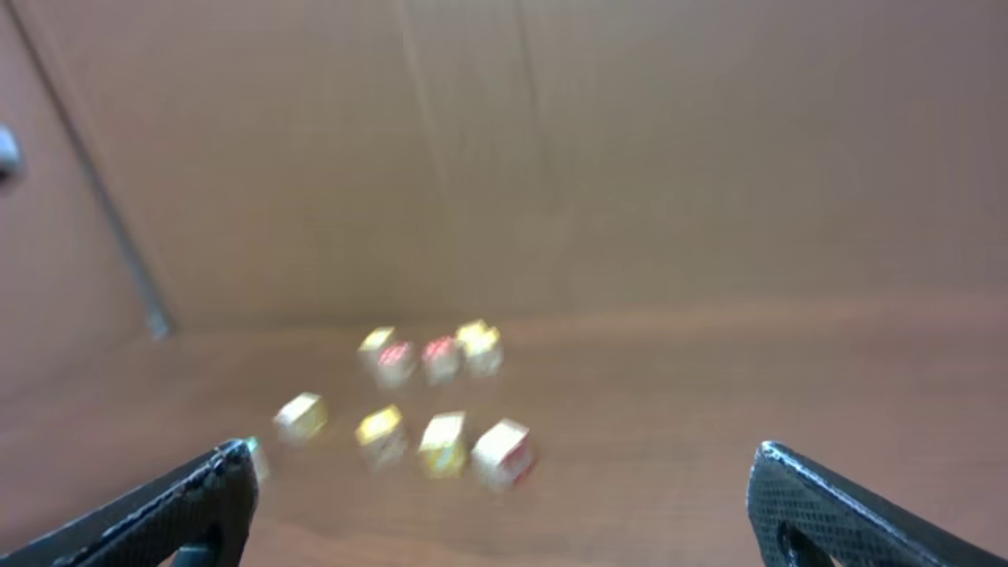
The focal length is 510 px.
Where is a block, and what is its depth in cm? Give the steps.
Position in the image: (443, 446)
Endpoints: (440, 415), (443, 476)
Size in pixels = sqrt((443 - 440)**2 + (476 - 415)**2) = 61 px
True size ~ 5.0 cm
Depth = focal length * true size / size in pixels = 510 * 5.0 / 61 = 41.8 cm
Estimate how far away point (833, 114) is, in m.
0.490
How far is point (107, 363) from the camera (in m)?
0.888
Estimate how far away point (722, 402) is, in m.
0.422
